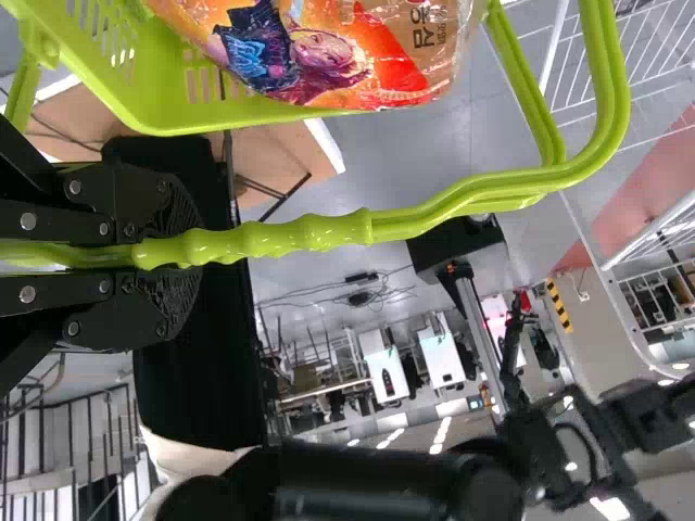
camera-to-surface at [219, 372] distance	116 cm
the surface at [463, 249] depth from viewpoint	256 cm
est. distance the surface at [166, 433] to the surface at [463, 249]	194 cm
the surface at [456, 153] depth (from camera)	207 cm
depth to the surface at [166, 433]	109 cm
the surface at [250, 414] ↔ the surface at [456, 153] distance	152 cm
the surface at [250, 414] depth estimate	117 cm
